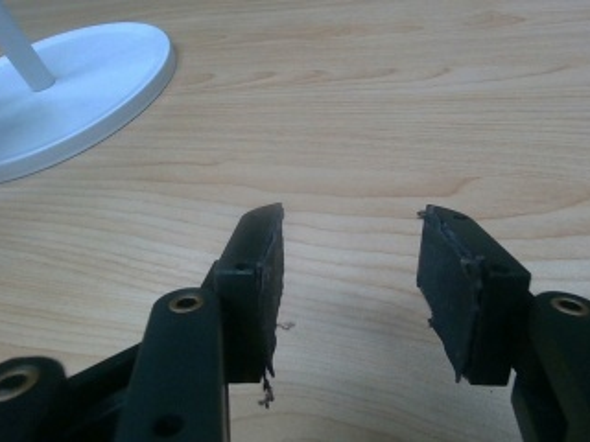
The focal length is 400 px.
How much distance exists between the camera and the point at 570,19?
255 millimetres

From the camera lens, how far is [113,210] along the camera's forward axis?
8.78 inches

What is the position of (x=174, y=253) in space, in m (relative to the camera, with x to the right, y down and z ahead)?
(-0.057, 0.015, 0.193)

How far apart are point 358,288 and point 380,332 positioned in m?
0.021

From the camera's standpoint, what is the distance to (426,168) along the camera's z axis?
0.195 m

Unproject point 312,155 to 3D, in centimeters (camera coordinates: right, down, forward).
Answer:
(1.0, -3.6, 21.9)

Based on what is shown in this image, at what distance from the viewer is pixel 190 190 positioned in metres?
0.221

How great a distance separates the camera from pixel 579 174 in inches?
6.82

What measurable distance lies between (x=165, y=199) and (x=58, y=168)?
0.095 meters

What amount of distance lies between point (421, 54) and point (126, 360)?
264 mm

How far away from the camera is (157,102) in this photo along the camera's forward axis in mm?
293

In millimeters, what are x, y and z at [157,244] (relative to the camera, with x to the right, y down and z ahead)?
(-67, 11, 200)

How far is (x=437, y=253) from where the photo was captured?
8.8 centimetres

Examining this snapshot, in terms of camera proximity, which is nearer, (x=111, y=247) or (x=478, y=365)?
(x=478, y=365)

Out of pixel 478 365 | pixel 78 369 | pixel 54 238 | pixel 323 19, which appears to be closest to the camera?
pixel 478 365

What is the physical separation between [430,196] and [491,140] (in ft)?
0.162

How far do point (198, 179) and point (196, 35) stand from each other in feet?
0.651

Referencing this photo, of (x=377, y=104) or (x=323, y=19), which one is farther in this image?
(x=323, y=19)

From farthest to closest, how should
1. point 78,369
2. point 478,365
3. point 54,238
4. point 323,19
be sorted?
point 323,19 > point 54,238 > point 78,369 > point 478,365

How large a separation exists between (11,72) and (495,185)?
406 mm

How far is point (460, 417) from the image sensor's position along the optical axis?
0.402 ft

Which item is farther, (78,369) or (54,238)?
(54,238)

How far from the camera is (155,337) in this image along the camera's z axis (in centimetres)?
6.3
